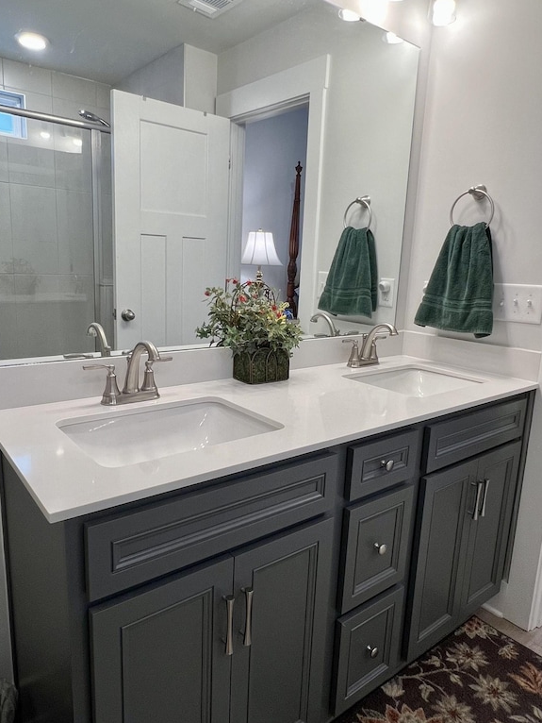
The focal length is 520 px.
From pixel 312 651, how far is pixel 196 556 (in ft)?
1.59

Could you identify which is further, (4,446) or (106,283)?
(106,283)

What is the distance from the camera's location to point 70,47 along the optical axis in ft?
4.07

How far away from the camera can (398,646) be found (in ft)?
4.95

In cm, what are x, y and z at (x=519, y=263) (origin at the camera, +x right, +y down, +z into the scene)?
(86, -34, 180)

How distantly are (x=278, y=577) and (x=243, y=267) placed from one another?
95cm

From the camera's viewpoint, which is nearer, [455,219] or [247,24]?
[247,24]

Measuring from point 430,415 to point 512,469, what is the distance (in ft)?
2.02

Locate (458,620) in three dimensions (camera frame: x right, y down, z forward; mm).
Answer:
(623, 860, 1717)

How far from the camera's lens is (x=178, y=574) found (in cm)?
94

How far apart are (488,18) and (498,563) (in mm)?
1900

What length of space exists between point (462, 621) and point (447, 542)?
41 cm

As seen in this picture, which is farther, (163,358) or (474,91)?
(474,91)

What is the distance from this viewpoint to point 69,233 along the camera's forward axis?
1.30m

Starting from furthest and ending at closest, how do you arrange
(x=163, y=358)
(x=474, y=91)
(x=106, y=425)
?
(x=474, y=91) > (x=163, y=358) > (x=106, y=425)

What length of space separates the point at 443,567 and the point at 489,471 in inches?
13.3

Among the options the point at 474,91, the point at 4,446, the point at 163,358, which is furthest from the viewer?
the point at 474,91

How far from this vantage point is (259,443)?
1069 mm

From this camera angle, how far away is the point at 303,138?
5.84 ft

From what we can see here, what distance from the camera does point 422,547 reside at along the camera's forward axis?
4.83 ft

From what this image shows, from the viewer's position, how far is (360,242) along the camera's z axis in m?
2.01

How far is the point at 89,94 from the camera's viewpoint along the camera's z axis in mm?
1274

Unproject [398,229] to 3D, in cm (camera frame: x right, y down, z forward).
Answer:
(51, -53, 208)
